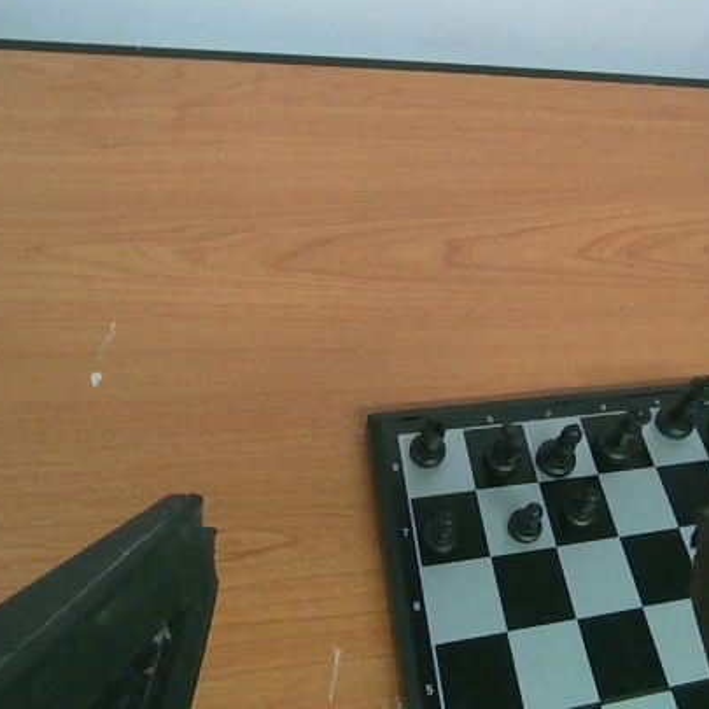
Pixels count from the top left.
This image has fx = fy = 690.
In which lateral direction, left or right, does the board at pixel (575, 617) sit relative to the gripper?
Right
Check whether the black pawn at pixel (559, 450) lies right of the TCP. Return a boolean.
True
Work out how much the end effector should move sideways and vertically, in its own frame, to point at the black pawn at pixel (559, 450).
Right 5.0 centimeters; down 13.5 centimeters
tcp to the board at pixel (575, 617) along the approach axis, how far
13.7 centimeters
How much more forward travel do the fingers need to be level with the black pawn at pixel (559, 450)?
19.4 centimeters
